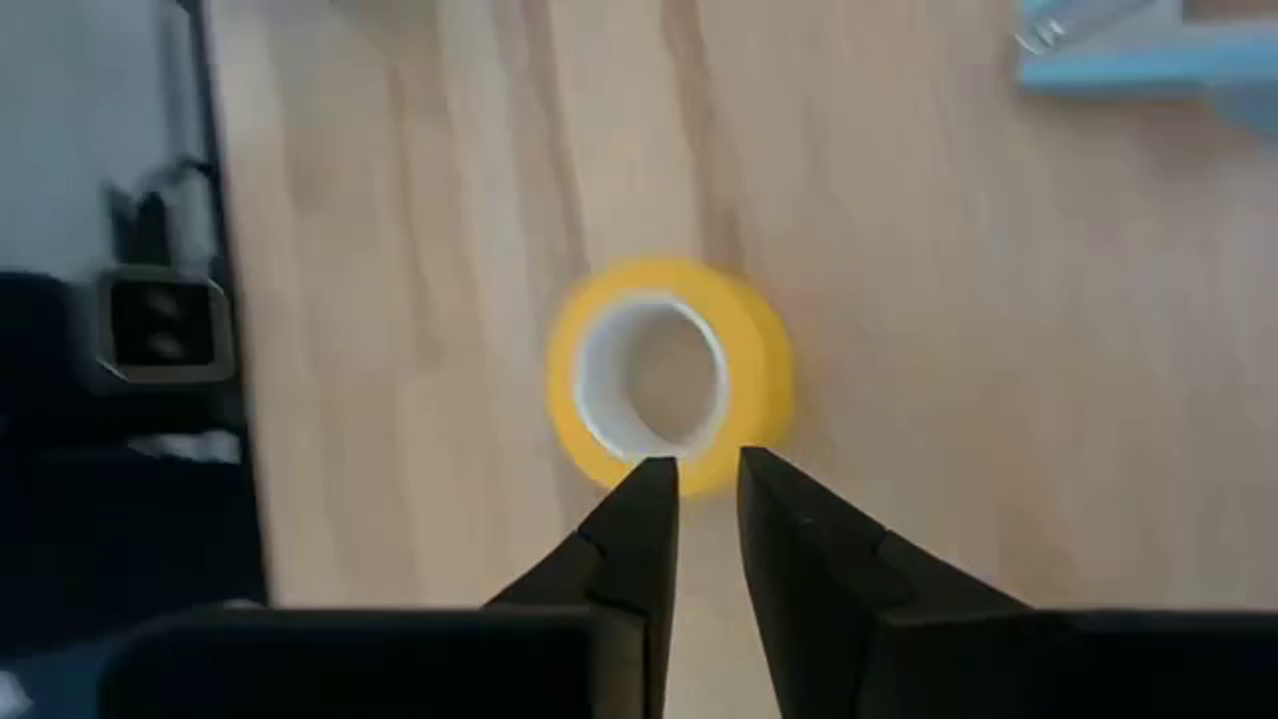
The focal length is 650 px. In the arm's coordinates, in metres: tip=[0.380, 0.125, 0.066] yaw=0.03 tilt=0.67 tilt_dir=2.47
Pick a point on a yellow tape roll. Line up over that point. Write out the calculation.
Yellow tape roll: at (669, 386)
Going straight down, the gripper lands at: (812, 448)
Error right in the picture ≈ -0.041 m
Error up in the picture ≈ 0.015 m
Picture right, in the arm's axes = (cos(yaw), sin(yaw)) = (cos(0.03), sin(0.03)) = (1.000, 0.030)
Picture up, in the arm's axes = (-sin(yaw), cos(yaw)) = (-0.030, 1.000)
Move = error right × picture right + error up × picture up = -0.041 × (1.000, 0.030) + 0.015 × (-0.030, 1.000) = (-0.041, 0.014) m
Target = tip + move = (0.380, 0.125) + (-0.041, 0.014) = (0.339, 0.139) m
Length of the move = √((-0.041)² + 0.014²) = 0.043 m
Already lined up (within 0.02 m)? 0.043 ≥ 0.02, so no
